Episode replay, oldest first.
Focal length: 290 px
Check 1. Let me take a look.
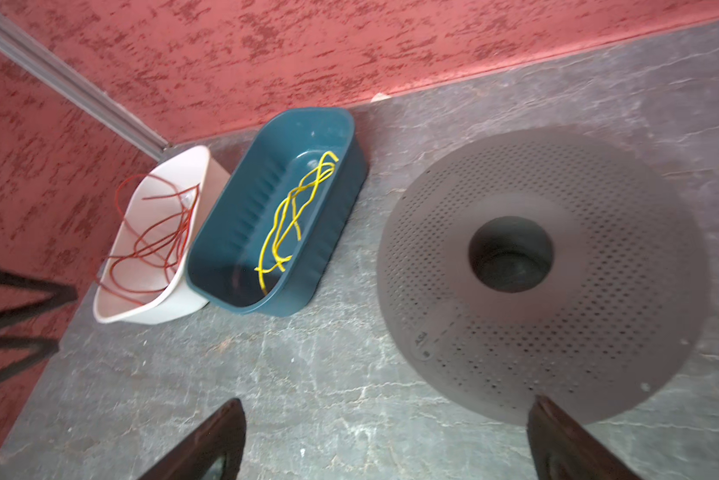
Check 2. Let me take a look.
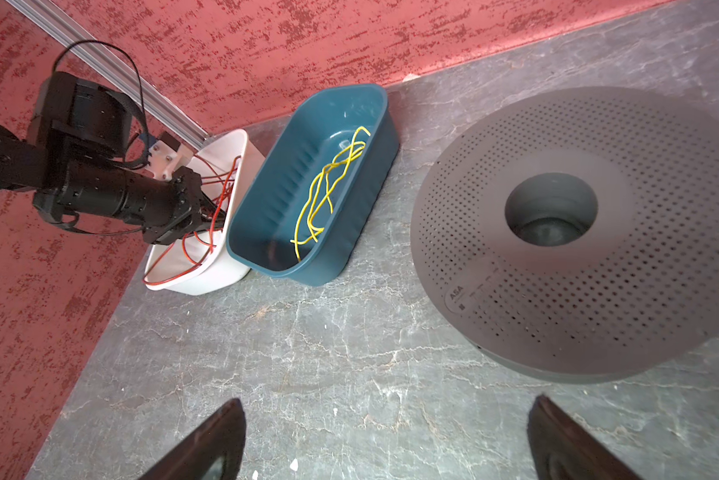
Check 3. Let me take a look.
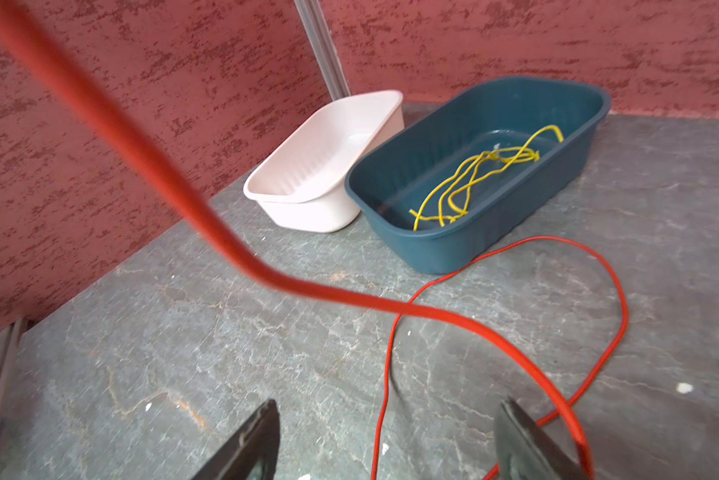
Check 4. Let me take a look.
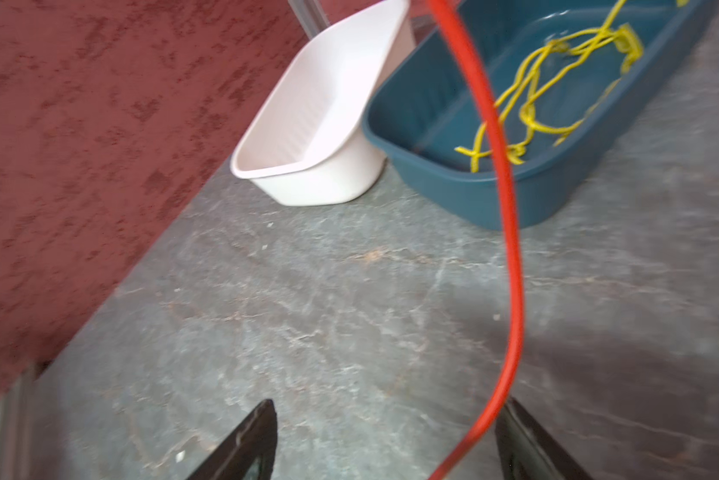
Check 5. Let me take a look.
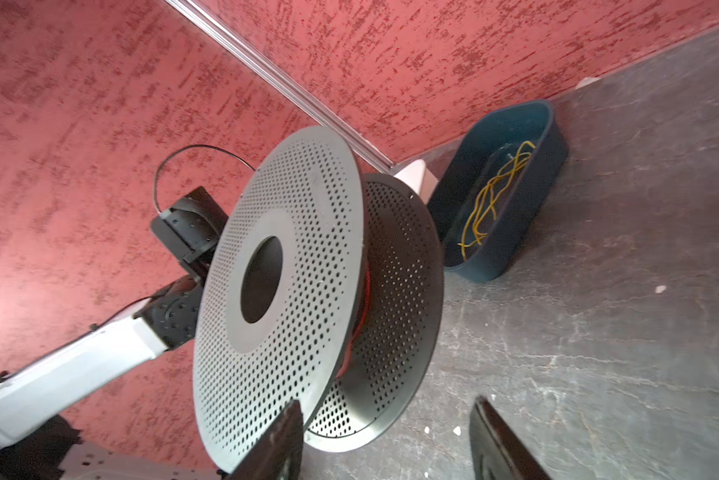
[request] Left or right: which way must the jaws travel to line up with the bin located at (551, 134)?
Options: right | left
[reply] right
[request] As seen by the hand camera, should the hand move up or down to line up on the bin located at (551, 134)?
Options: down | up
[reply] up
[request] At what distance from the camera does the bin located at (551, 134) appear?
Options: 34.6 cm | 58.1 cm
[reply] 34.6 cm
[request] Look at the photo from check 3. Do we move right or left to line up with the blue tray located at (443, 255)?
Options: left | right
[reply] right
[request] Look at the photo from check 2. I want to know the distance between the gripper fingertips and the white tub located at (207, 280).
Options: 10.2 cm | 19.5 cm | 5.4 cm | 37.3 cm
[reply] 37.3 cm
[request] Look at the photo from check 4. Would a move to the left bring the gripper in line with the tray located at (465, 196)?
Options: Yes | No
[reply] No
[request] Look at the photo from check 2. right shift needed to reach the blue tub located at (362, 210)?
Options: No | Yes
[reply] No
